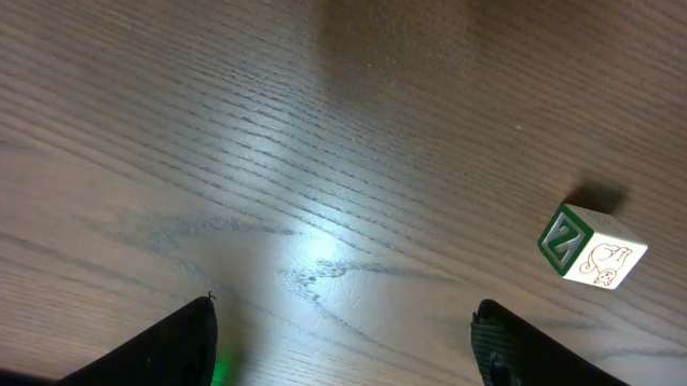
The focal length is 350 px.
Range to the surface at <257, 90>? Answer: 0.166 metres.
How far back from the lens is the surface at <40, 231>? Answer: 0.205 metres.
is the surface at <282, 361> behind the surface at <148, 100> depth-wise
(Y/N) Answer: Y.
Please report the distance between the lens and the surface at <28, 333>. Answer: 0.246 metres.
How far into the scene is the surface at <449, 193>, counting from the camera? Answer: 0.190 metres.
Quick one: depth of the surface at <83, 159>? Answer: 0.184 metres.
